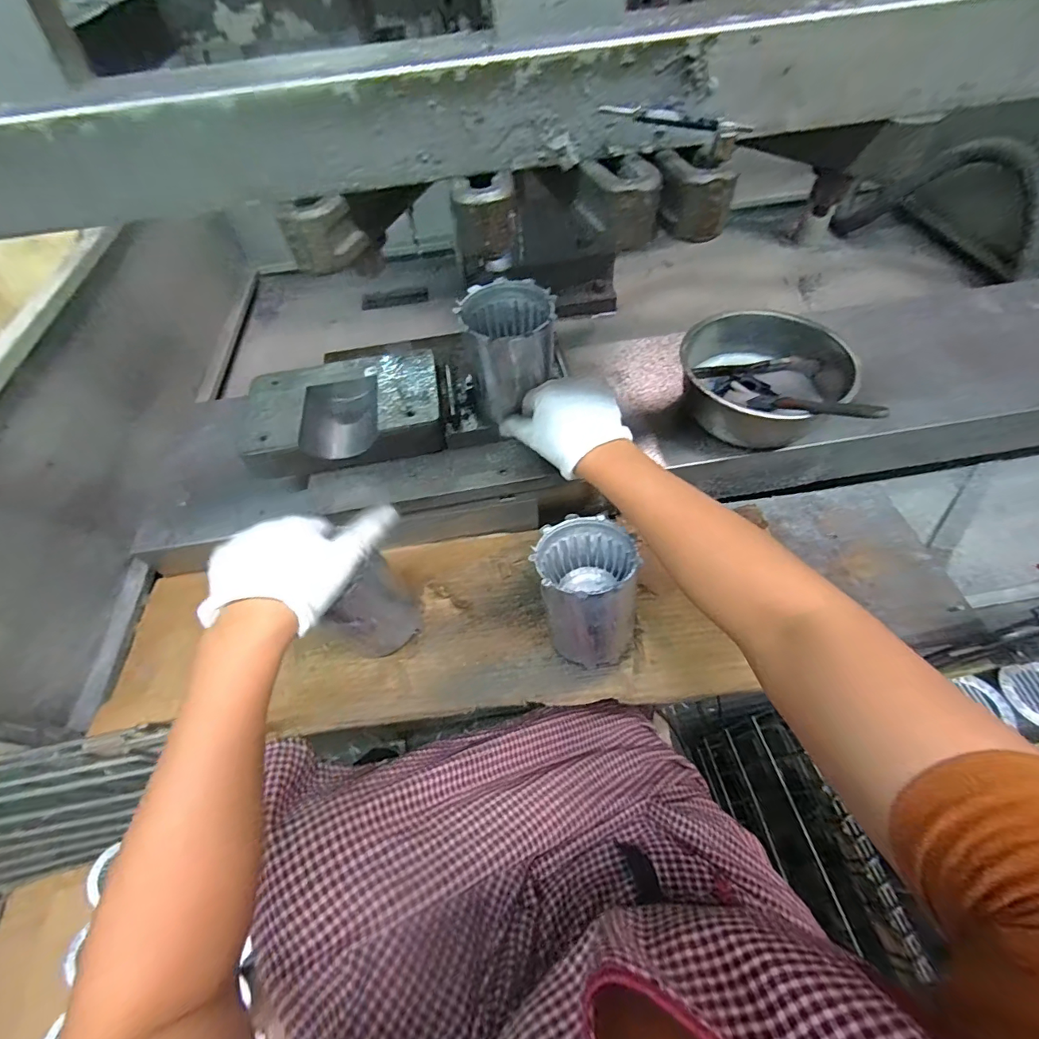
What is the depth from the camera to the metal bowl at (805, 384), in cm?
55.9
